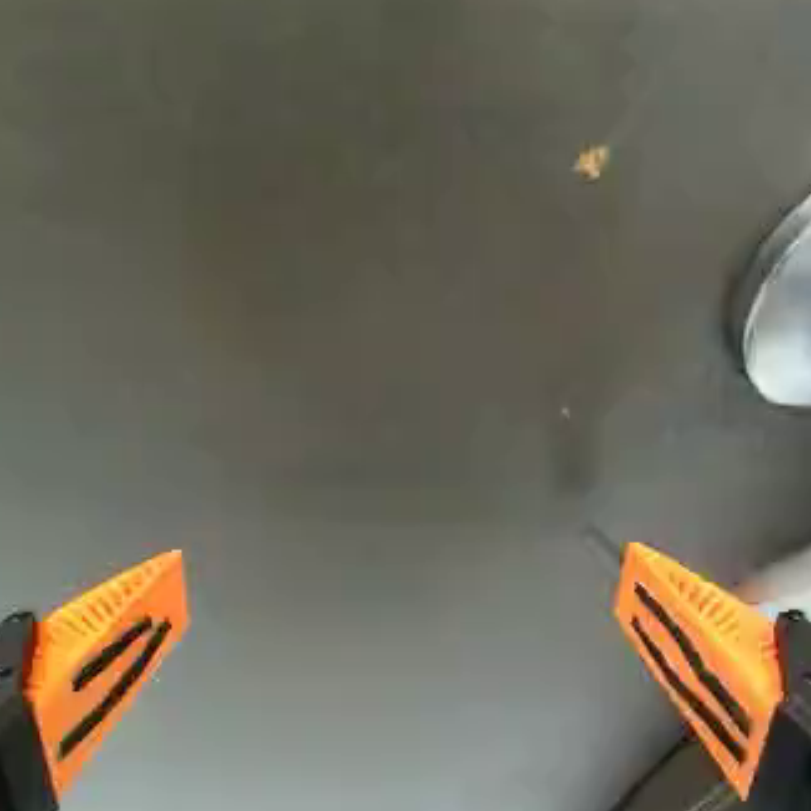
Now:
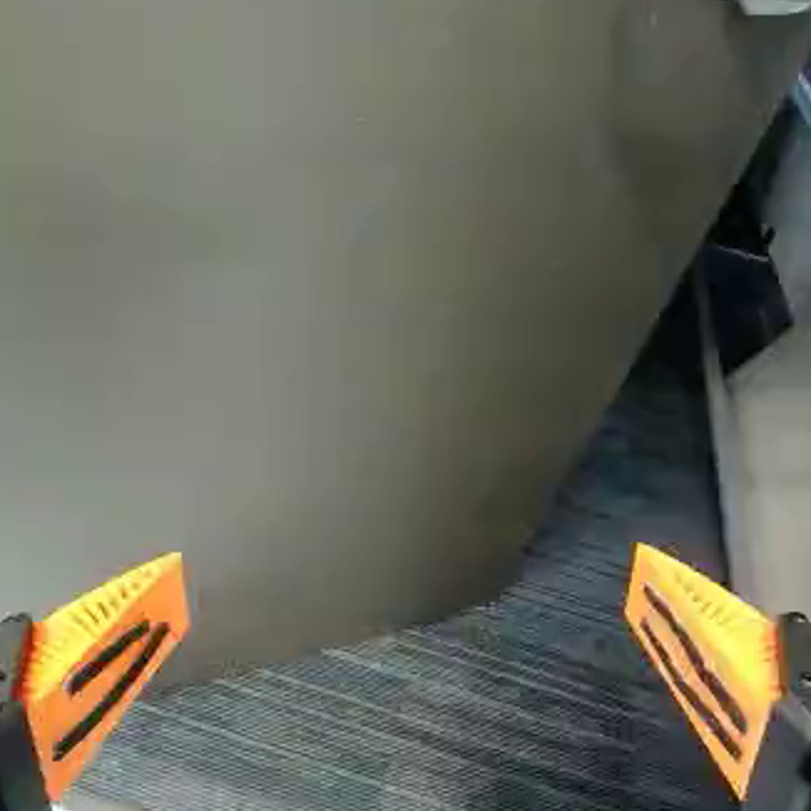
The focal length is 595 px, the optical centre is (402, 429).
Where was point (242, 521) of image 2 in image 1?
hidden
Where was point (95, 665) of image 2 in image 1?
on the gripper
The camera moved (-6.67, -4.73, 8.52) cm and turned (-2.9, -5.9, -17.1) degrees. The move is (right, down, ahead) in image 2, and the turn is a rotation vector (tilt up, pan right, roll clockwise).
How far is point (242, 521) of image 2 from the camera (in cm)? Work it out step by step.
In image 1: hidden, so can't triangulate
Depth by eye: about 67.3 cm
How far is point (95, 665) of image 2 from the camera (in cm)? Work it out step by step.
In image 1: it moves with the camera, so can't triangulate
Depth by eye: about 14.0 cm
